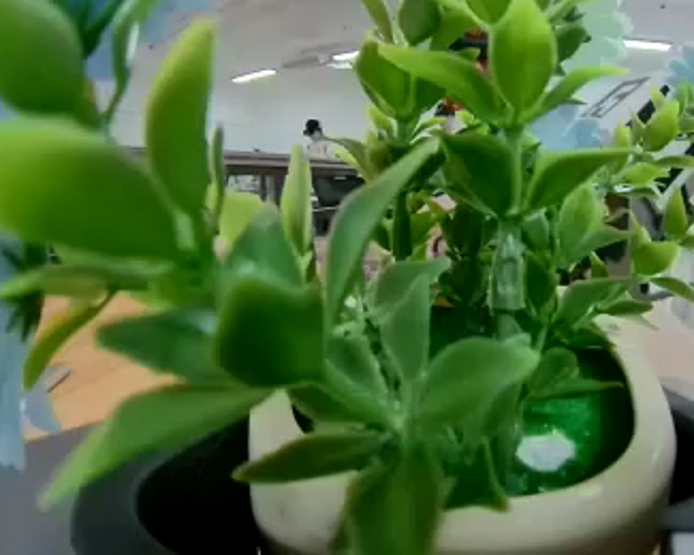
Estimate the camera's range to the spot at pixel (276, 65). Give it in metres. Approx. 4.931 metres.
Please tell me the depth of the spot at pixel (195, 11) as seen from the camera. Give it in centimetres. Approx. 346.7 centimetres.
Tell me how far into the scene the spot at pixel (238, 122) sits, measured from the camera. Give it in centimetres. Approx. 531.0 centimetres.
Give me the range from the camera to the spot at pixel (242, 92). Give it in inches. Approx. 204.7 inches.
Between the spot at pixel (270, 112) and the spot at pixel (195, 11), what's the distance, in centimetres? Approx. 196.1 centimetres.
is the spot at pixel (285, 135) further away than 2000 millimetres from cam Yes.
